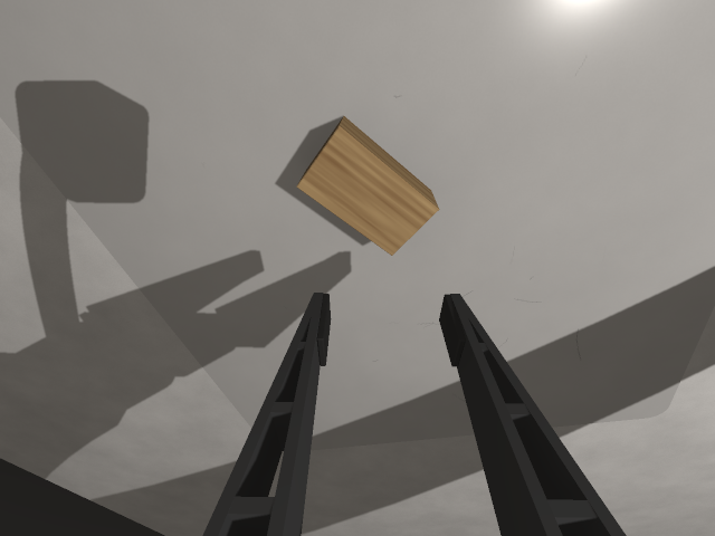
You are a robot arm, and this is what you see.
Q1. What advance is still needed to bring the fingertips level with the block, in centimetres? Just the number.
A1. 4.8

Q2. Which way must you shift to be aligned with the spot at pixel [594, 132]: left or right?
A2. right

Q3. For alignment with the block, what lateral step should the arm take, in centimetres?
A3. left: 0.6

